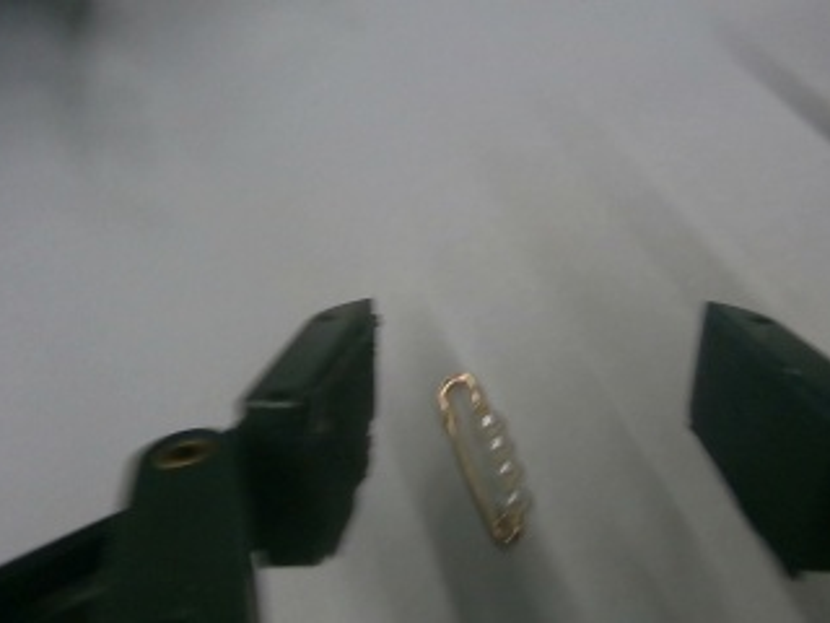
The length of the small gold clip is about four centimetres.
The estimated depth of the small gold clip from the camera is twelve centimetres.
